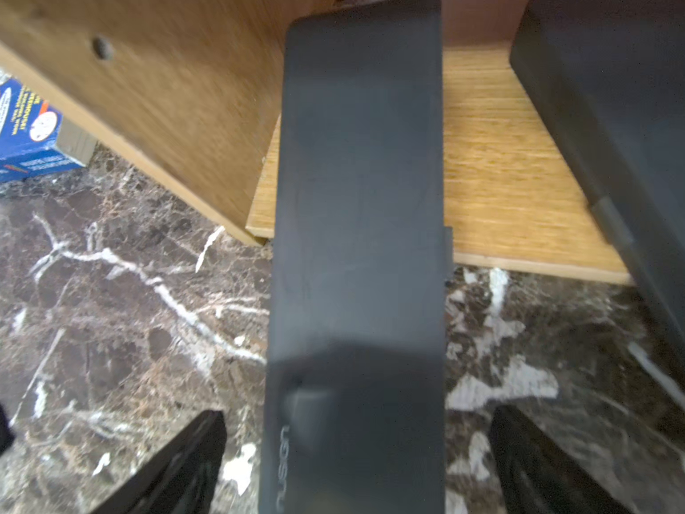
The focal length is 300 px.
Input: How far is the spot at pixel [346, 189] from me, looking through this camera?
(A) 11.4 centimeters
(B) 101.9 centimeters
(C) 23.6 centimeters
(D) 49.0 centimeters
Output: (A) 11.4 centimeters
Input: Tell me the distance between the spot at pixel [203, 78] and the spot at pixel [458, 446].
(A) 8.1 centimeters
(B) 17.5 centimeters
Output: (B) 17.5 centimeters
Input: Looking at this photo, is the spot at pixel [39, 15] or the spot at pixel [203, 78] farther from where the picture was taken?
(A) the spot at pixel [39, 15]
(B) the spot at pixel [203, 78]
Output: (B) the spot at pixel [203, 78]
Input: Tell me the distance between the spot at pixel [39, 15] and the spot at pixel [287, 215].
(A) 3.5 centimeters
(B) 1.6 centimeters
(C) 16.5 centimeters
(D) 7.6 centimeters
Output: (D) 7.6 centimeters
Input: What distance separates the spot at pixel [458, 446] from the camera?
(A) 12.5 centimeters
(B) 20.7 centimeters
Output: (A) 12.5 centimeters
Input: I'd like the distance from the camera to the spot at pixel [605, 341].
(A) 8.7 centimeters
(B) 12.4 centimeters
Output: (B) 12.4 centimeters
